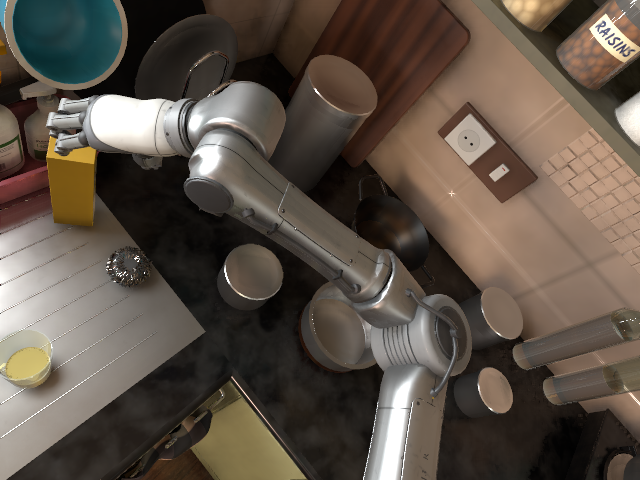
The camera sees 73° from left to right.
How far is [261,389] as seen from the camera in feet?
2.538

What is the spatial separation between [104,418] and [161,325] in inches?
6.44

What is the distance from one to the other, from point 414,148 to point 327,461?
72.2cm

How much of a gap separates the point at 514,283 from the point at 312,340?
56.3 centimetres

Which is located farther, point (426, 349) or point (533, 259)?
point (533, 259)

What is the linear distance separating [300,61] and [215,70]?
0.309 metres

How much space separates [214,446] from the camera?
3.862ft

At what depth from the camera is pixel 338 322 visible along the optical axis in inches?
35.64

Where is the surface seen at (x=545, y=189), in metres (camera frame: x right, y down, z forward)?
(0.473, -0.106, 0.907)

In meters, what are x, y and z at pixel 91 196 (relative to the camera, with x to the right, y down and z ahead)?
(-0.369, -0.070, 0.697)

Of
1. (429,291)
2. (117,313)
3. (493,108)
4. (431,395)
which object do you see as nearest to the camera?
(431,395)

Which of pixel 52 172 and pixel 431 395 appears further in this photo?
pixel 52 172

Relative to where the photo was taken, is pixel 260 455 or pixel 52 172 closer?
pixel 52 172

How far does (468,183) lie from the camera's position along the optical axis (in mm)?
1016

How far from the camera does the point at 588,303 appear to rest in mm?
963

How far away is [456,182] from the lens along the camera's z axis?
1.035 m

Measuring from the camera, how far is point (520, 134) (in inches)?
34.95

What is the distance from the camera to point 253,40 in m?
1.108

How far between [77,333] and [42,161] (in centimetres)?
32.8

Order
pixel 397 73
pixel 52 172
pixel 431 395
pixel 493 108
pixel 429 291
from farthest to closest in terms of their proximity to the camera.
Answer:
1. pixel 429 291
2. pixel 397 73
3. pixel 493 108
4. pixel 52 172
5. pixel 431 395

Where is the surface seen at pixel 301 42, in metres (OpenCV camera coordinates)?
(-0.049, -0.520, 1.137)

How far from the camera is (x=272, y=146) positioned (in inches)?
18.07

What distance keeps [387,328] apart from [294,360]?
1.077 feet
